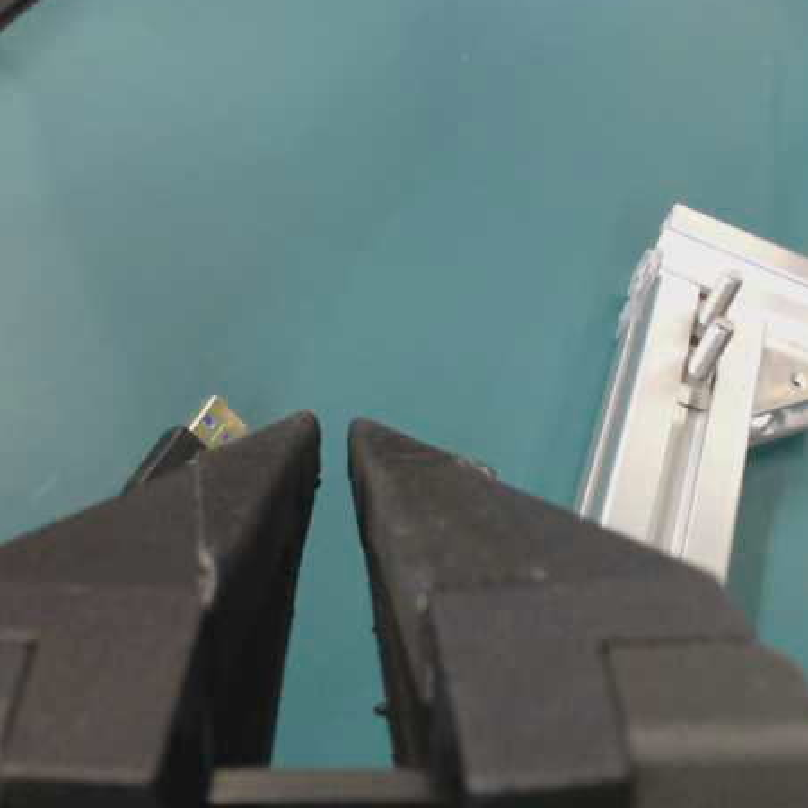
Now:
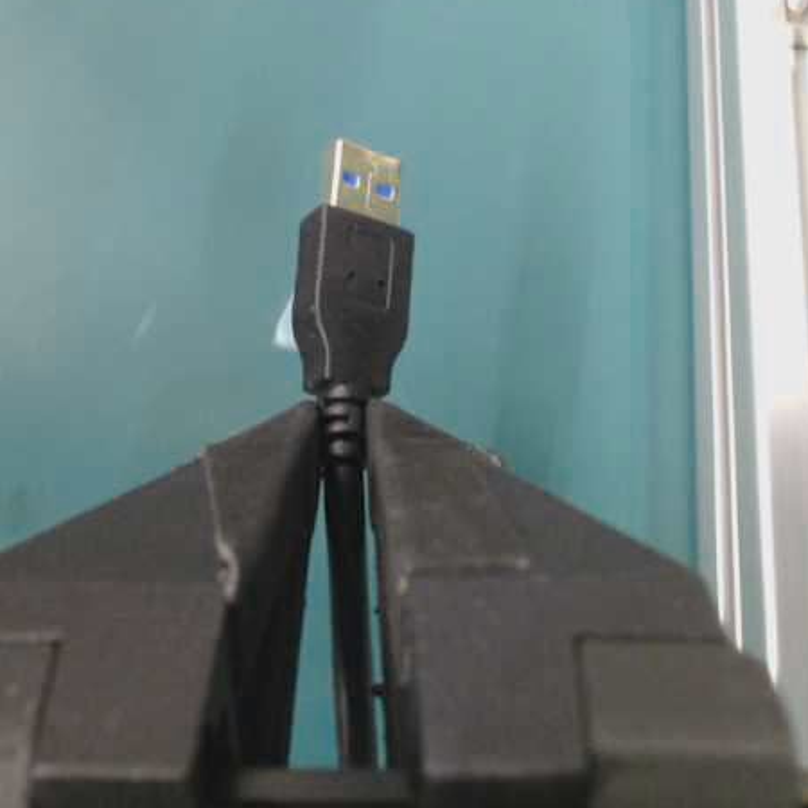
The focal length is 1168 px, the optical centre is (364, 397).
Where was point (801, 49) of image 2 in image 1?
[693, 409]
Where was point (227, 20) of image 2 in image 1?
[216, 264]
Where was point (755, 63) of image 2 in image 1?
[643, 409]
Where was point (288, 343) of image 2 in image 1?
hidden
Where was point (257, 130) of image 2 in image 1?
[208, 356]
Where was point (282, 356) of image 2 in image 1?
hidden
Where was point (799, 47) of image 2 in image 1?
[692, 407]
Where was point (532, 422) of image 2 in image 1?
[361, 668]
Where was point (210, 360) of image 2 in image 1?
hidden
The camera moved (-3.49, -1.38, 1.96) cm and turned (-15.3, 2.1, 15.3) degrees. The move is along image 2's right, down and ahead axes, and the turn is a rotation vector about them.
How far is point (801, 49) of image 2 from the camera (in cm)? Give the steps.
Match in image 1: (693, 409)
Lens distortion: small
With the camera's turn undone = (693, 409) rotated by (15.3, -2.1, -15.3) degrees = (609, 9)
Parallax in x = 609 - 801 = -192 px
Pixels from centre = 609 - 364 = 245 px
Depth = (focal length × move right - pixels from centre × move ahead) / parallax = (1168 × (-3.49) - 245 × 1.96) / (-192) = (-4076.32 - 480.2) / (-192) = -4556.52 / (-192) = 23.7 cm
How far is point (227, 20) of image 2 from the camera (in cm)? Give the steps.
Match in image 1: (216, 264)
Lens distortion: small
With the camera's turn undone = (216, 264) rotated by (15.3, -2.1, -15.3) degrees = (86, -13)
Parallax in x = 86 - 227 = -141 px
Pixels from centre = 86 - 364 = -278 px
Depth = (focal length × move right - pixels from centre × move ahead) / parallax = (1168 × (-3.49) - (-278) × 1.96) / (-141) = (-4076.32 - (-544.88)) / (-141) = -3531.44 / (-141) = 25.0 cm
